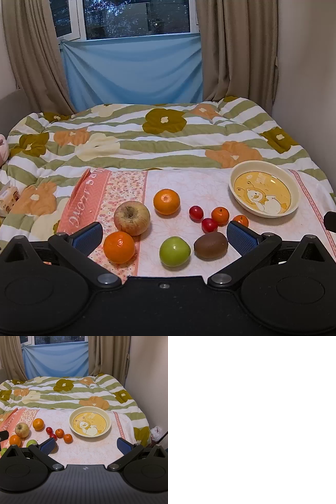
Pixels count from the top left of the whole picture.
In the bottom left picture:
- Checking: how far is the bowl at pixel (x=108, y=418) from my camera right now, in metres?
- 0.46 m
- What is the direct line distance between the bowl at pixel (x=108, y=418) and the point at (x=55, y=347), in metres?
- 1.48 m
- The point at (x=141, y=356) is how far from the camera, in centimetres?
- 84 cm
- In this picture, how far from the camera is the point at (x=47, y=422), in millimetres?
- 470 mm
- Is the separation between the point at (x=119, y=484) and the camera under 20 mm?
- nope
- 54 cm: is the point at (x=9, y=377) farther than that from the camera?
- yep
